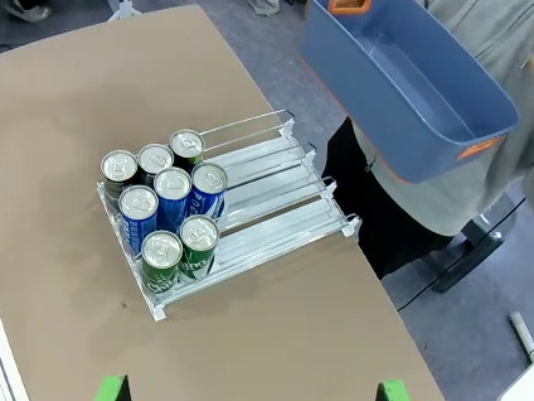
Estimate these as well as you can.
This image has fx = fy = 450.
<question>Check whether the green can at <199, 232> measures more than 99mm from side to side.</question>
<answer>No.</answer>
